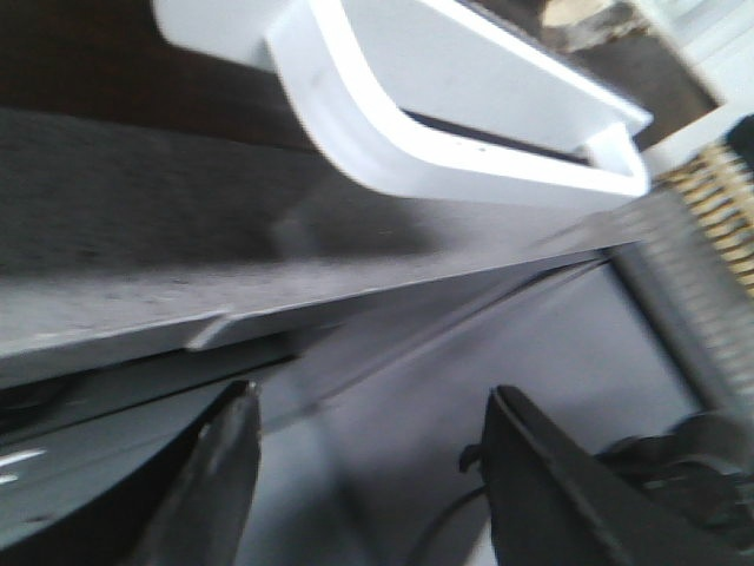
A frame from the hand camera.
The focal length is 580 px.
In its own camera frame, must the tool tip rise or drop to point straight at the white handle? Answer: up
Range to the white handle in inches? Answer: roughly 3.9 in
